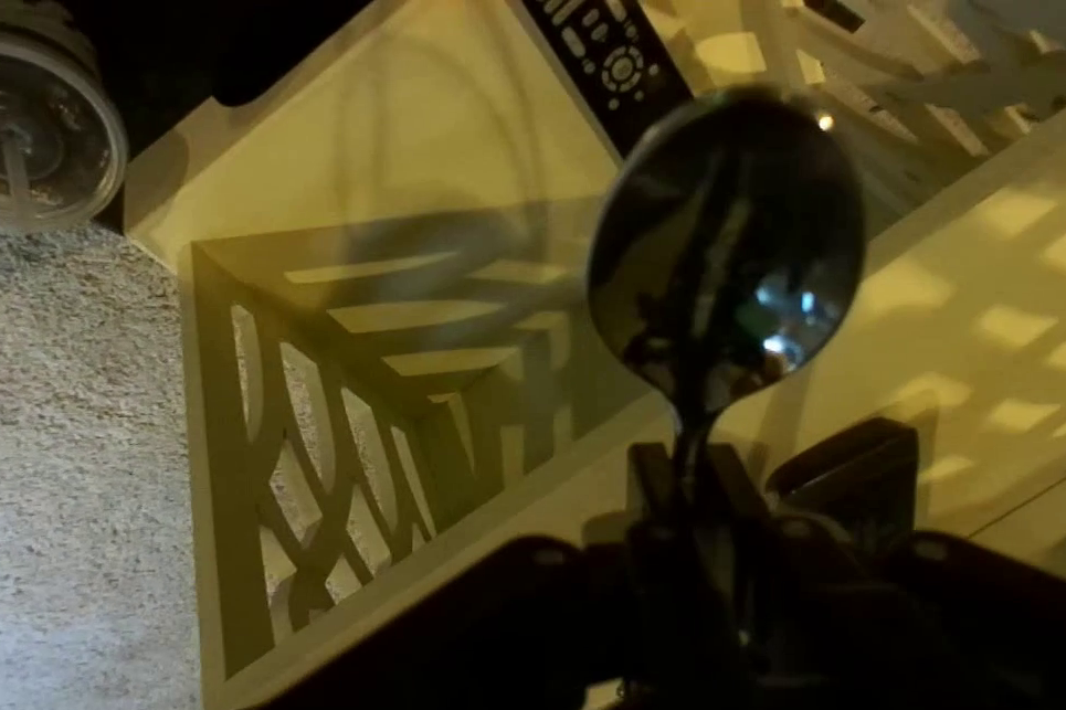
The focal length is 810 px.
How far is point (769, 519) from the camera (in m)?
0.13
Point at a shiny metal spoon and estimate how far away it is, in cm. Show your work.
Position in the image: (729, 239)
Opposite edges: (621, 359), (832, 138)
Apparent span = sqrt((832 - 621)**2 + (359 - 138)**2) = 306 px
Physical span ~ 4.7 cm
Distance = focal length * physical span / apparent span = 810 * 4.7 / 306 = 12.4 cm
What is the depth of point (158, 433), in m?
1.21
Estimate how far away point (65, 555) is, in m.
1.31
